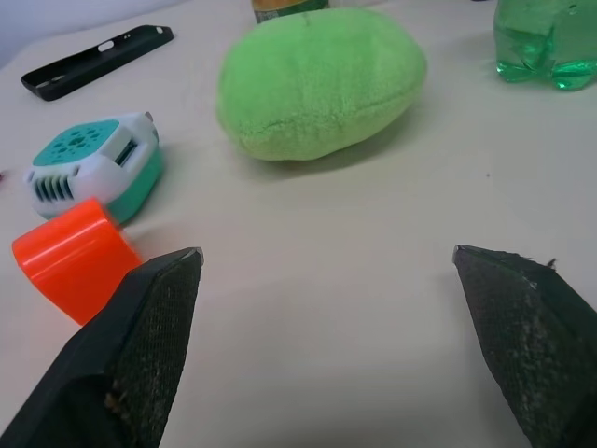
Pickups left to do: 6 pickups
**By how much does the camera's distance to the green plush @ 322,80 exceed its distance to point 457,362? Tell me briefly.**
Compared with point 457,362, the green plush @ 322,80 is farther from the lens by 6 cm.

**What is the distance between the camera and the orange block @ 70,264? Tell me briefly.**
The distance between the lens and the orange block @ 70,264 is 14 cm.

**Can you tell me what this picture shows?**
Two dark gripper fingers reach over a pale surface holding a green plush, a bright orange-red block, a white and teal gadget, a slim black case-like object and some clear green plastic.

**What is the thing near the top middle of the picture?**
It is a soft, rounded green plush.

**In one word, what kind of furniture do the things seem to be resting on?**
Table

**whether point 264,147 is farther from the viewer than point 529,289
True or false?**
true

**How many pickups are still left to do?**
There are 6 pickups left to do.

